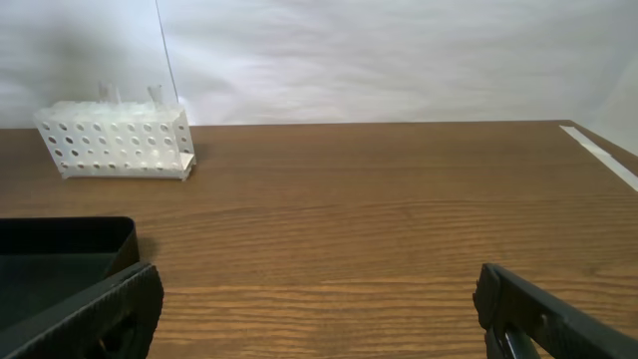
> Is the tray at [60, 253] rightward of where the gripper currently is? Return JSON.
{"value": false}
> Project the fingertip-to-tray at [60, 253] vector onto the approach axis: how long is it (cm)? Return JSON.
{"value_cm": 18.4}
